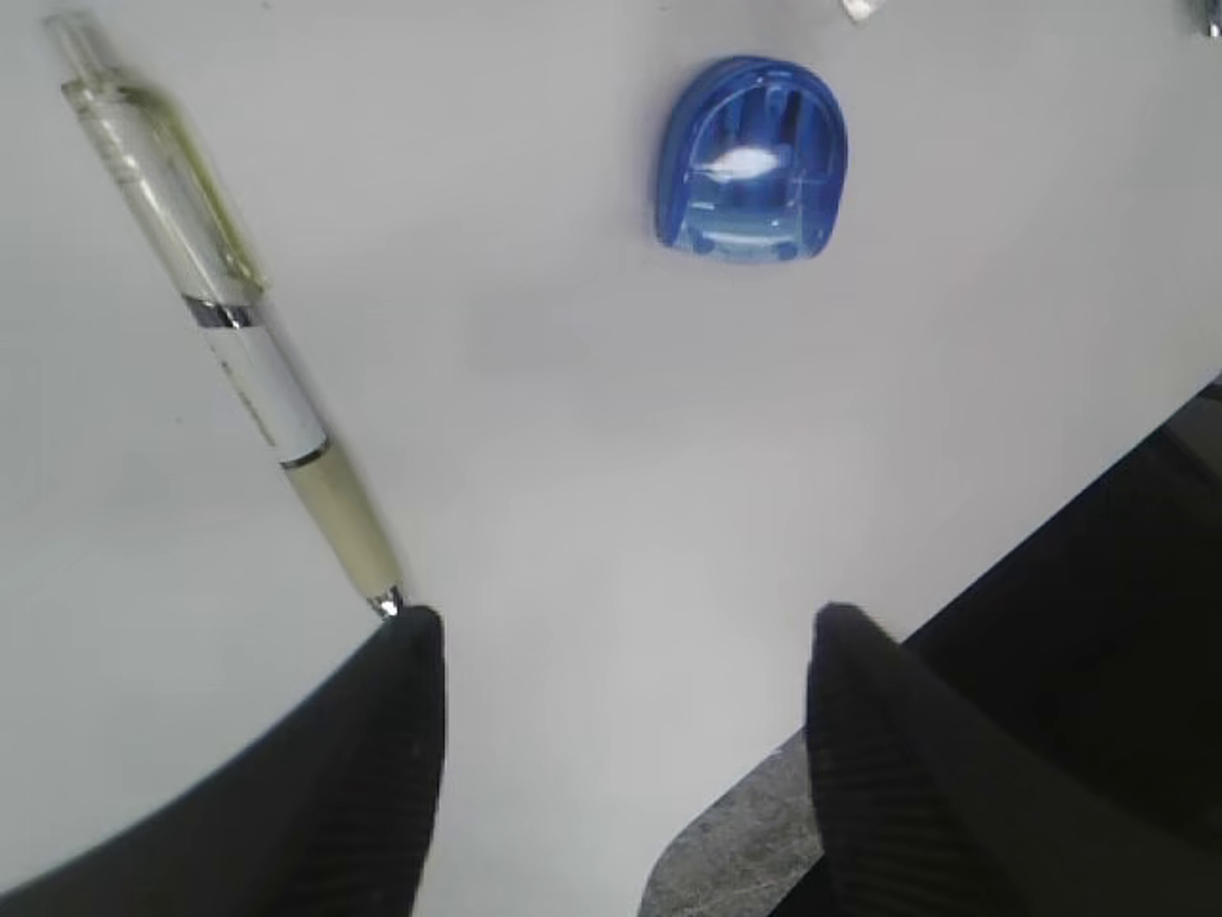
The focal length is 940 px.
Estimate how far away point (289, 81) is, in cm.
18.3
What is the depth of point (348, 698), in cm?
9.4
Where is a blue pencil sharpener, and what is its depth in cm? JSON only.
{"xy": [749, 161], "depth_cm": 18.6}
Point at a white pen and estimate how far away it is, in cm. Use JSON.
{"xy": [228, 337], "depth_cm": 19.4}
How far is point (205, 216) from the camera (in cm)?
18.7
